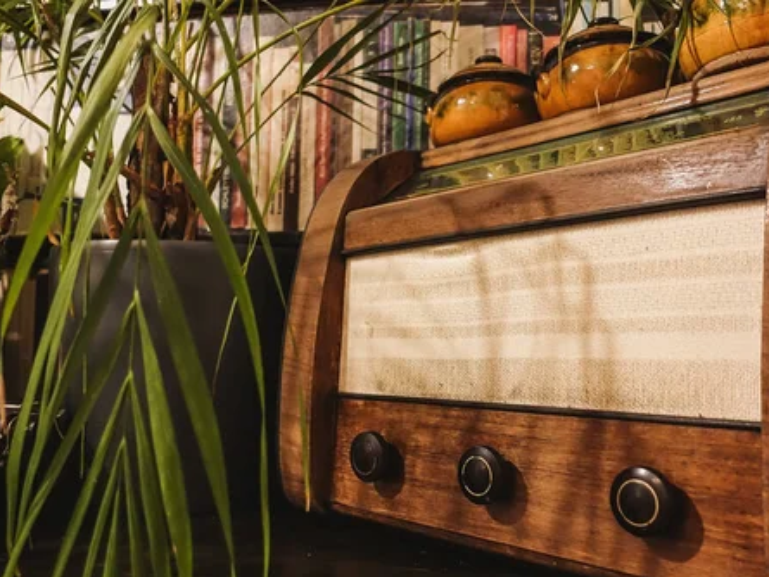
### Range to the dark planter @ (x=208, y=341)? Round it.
The dark planter @ (x=208, y=341) appears at a camera distance of 91 centimetres.

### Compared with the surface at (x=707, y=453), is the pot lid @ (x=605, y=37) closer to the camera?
no

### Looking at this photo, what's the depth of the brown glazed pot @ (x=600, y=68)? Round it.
Seen from the camera, the brown glazed pot @ (x=600, y=68) lies at a depth of 78 centimetres.

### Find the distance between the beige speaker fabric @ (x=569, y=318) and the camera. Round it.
The distance from the camera to the beige speaker fabric @ (x=569, y=318) is 72 centimetres.

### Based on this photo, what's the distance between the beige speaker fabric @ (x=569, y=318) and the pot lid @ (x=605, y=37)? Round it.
A string stretched from the beige speaker fabric @ (x=569, y=318) to the pot lid @ (x=605, y=37) would measure 23 centimetres.

